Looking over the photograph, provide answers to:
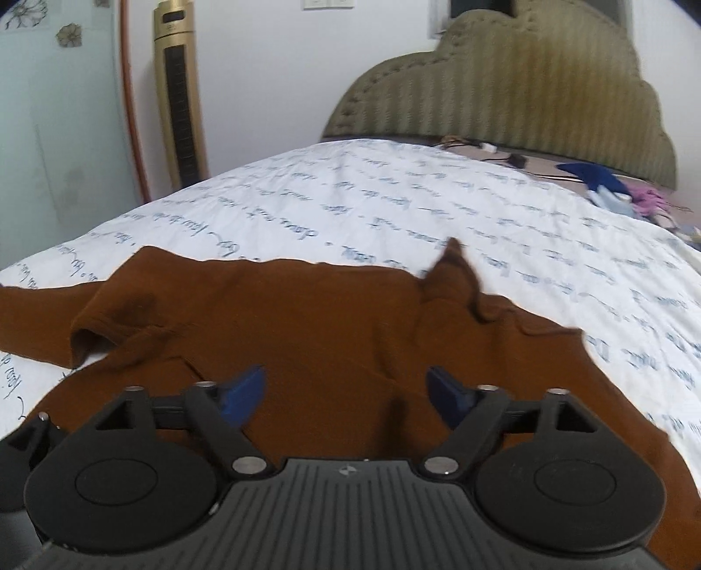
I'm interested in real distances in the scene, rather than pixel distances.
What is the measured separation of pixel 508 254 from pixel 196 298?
0.321 m

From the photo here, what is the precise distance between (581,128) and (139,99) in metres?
1.802

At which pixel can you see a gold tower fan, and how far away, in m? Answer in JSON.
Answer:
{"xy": [179, 91], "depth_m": 0.737}

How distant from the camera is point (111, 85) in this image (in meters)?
0.735

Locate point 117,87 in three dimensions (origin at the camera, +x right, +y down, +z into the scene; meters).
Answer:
(-0.811, -0.737, 0.778)

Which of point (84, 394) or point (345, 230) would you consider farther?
point (345, 230)

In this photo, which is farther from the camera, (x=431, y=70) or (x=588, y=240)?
(x=431, y=70)

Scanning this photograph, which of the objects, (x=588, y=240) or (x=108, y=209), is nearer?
(x=588, y=240)

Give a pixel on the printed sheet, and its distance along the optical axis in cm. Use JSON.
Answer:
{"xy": [350, 205], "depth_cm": 40.4}

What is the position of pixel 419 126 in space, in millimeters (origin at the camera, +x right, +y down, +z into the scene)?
(264, -594, 1034)

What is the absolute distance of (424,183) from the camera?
1.549 feet

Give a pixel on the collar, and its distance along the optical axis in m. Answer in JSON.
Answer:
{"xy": [455, 272], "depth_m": 0.253}

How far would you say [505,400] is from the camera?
3.36 inches

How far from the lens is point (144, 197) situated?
1071mm

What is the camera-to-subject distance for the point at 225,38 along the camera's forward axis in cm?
81.5

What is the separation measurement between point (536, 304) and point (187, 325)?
0.299m

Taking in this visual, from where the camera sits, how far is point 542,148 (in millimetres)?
1085

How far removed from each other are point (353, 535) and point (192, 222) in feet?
1.286

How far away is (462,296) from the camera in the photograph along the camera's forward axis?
0.248 meters

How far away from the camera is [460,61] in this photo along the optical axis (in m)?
0.889

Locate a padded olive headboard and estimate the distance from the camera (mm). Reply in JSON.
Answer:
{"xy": [503, 83], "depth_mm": 931}

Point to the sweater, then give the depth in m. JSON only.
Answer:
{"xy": [306, 324], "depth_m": 0.236}
